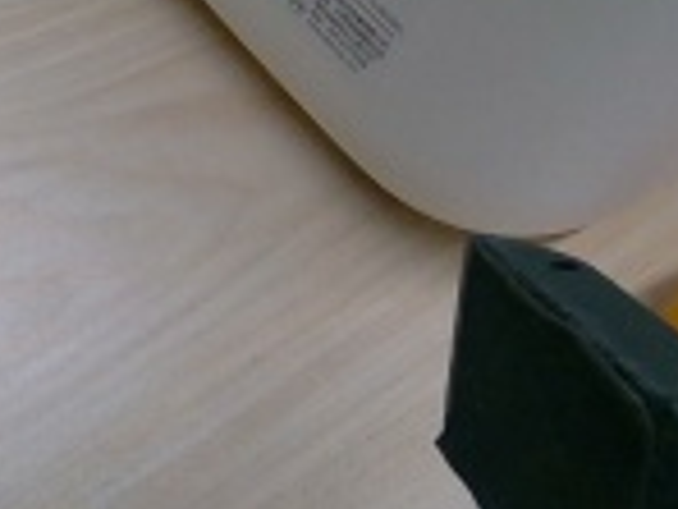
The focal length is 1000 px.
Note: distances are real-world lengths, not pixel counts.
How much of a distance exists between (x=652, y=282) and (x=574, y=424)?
115mm

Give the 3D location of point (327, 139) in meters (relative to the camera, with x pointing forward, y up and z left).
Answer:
(0.191, 0.022, 0.003)

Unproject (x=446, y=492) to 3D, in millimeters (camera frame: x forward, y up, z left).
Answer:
(158, -36, -16)

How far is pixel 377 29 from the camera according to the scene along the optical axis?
0.501ft

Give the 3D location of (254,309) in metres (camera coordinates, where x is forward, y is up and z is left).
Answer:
(0.166, -0.009, 0.014)

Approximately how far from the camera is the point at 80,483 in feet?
0.460

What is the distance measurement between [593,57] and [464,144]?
0.081 feet

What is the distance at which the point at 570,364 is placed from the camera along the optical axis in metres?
0.087

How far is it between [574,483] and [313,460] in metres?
0.072

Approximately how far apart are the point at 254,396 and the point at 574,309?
0.251ft

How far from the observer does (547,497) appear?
91 mm

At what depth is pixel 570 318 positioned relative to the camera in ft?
0.289

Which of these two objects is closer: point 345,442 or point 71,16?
point 345,442

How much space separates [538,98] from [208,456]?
0.229 ft

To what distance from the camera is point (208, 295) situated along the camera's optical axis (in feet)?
0.539

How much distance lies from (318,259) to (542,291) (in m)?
0.085

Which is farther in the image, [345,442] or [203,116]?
[203,116]

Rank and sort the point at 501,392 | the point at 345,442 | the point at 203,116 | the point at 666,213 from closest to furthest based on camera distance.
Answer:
the point at 501,392 → the point at 345,442 → the point at 203,116 → the point at 666,213

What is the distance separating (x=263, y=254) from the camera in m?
0.172

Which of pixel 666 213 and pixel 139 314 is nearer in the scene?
pixel 139 314

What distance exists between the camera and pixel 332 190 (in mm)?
185

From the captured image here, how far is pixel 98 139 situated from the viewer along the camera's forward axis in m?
0.175

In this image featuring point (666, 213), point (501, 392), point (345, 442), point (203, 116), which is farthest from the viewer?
point (666, 213)
